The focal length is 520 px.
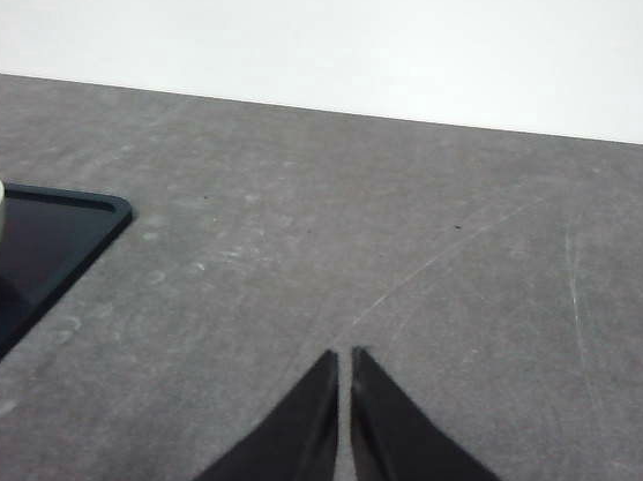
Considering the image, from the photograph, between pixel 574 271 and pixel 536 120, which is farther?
pixel 536 120

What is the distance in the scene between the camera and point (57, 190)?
444mm

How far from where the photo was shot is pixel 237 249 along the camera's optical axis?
402 millimetres

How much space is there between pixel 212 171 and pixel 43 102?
0.947 ft

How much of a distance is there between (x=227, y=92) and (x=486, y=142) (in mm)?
349

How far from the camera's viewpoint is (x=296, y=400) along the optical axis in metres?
0.097

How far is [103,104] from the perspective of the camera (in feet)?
2.181

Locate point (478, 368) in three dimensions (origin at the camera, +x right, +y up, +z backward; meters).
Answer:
(0.093, -0.076, -0.307)

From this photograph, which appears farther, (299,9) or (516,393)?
(299,9)

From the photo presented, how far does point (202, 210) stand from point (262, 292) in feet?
0.417

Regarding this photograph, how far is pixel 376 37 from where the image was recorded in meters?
0.654

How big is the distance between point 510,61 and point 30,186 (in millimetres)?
548

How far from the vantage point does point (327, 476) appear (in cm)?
9.6

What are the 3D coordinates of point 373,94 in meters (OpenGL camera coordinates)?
(0.069, 0.194, -0.690)

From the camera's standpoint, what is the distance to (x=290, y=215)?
1.493 feet

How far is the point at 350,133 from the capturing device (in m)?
0.645

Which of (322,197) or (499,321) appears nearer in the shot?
(499,321)

